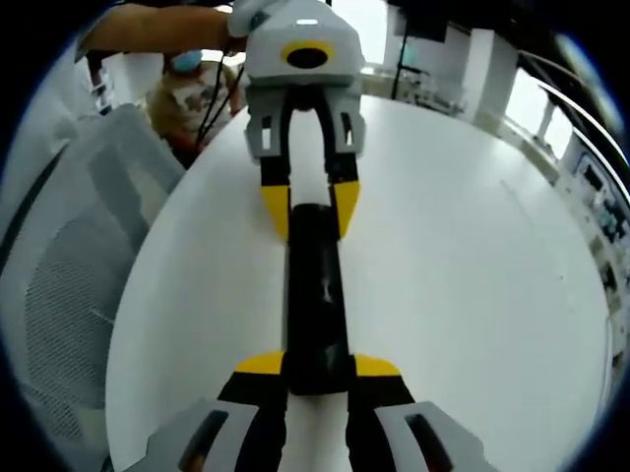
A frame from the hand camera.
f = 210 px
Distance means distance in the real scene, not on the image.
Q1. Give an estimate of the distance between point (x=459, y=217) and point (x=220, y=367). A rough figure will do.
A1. Roughly 285mm in a straight line.

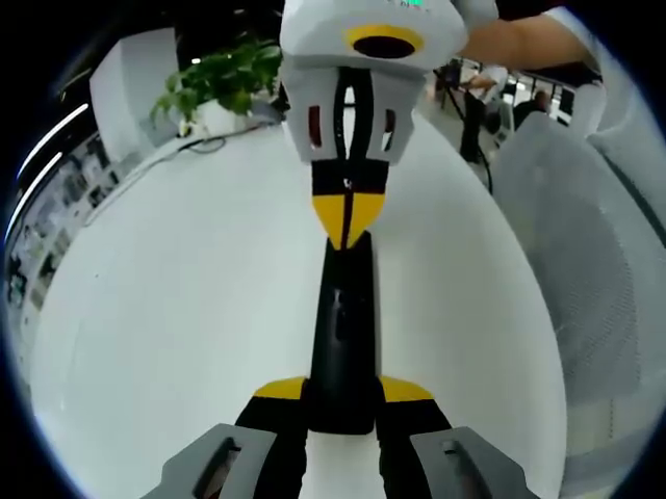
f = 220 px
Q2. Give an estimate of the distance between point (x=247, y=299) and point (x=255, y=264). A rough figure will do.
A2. Roughly 36mm in a straight line.

